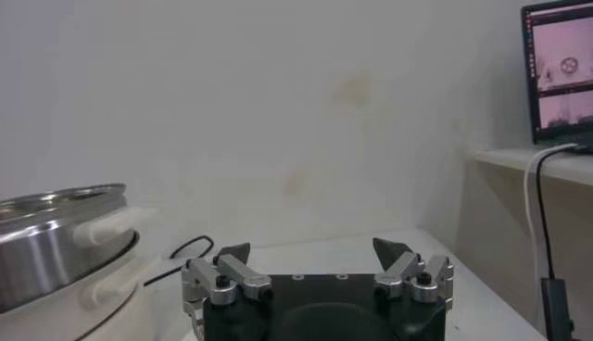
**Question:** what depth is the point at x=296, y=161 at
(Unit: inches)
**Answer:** 26.7 in.

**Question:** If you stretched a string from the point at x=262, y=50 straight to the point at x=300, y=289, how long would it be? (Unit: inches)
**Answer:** 23.1 in.

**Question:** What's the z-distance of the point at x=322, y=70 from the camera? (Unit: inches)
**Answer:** 25.3 in.

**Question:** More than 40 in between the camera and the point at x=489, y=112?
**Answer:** No.

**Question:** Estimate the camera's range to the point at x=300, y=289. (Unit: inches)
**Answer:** 6.0 in.

